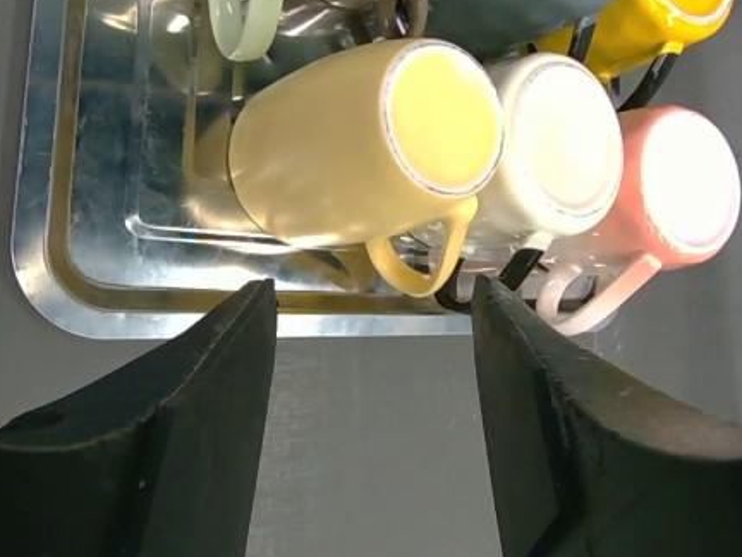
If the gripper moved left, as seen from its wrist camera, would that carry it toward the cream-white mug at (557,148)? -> no
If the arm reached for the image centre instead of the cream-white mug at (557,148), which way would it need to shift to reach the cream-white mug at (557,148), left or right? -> right
